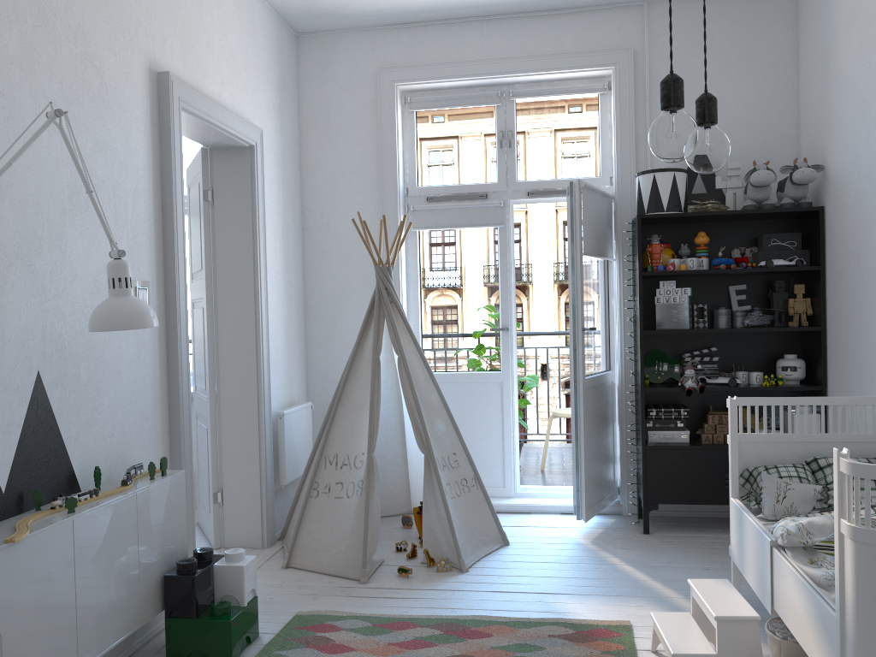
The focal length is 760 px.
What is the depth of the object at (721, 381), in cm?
401.8
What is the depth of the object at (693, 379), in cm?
392.8
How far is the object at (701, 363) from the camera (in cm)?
417.5
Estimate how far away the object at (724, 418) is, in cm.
412.6
